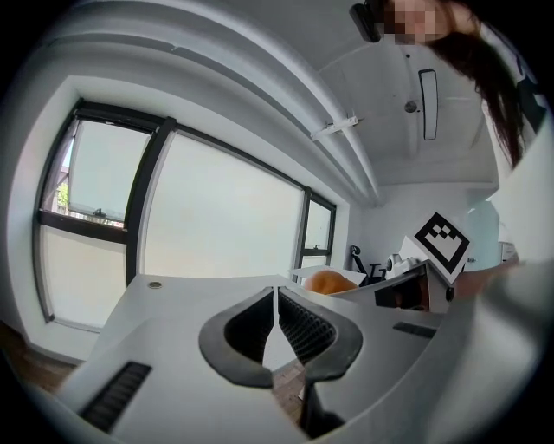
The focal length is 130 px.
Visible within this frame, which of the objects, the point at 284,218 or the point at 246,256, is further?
the point at 284,218

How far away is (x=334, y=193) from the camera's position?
5.884 ft

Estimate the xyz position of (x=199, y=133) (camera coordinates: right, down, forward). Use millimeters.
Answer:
(-621, -710, 842)

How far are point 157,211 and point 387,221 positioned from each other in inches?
140.98

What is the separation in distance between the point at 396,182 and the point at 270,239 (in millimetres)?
3059

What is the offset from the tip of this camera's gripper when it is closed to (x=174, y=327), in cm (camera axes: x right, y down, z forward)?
(-28.8, 23.3, 13.4)

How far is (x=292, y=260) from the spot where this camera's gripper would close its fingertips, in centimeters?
162.8

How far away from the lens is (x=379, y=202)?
7.412 feet

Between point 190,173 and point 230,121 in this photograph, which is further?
point 190,173

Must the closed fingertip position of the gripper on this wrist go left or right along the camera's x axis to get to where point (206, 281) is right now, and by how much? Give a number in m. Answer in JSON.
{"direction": "left", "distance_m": 0.377}

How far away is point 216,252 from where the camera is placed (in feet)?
3.451

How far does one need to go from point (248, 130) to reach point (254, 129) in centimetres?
5.9

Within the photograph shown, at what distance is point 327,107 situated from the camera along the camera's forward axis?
0.705 m

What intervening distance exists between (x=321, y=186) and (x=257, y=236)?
1.042 m

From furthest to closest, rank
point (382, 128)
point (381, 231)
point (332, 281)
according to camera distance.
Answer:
point (381, 231) > point (382, 128) > point (332, 281)

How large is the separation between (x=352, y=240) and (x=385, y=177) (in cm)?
175.7

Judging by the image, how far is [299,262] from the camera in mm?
1636

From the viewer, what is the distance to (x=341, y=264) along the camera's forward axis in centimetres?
206.4

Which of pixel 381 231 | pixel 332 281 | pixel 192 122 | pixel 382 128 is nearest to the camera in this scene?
pixel 332 281

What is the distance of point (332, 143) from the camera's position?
1.073 m

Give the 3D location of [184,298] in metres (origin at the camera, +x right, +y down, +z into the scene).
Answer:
(-0.352, 0.292, 0.398)

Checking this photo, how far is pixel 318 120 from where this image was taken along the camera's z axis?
0.874m

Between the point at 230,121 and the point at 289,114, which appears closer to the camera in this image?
the point at 230,121

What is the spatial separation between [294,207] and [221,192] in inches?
37.51

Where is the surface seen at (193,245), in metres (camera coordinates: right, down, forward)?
(-0.659, 0.185, 0.924)

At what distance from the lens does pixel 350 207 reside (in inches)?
85.21

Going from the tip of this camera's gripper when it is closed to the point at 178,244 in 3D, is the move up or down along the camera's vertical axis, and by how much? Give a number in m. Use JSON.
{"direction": "down", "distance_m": 0.117}
